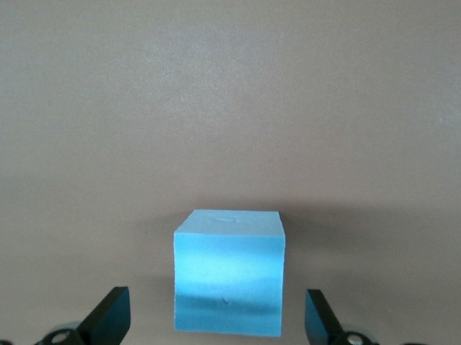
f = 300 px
gripper aim correction toward the blue block = 0 centimetres right, then 3 centimetres up.
the blue block z distance from camera = 15 centimetres.
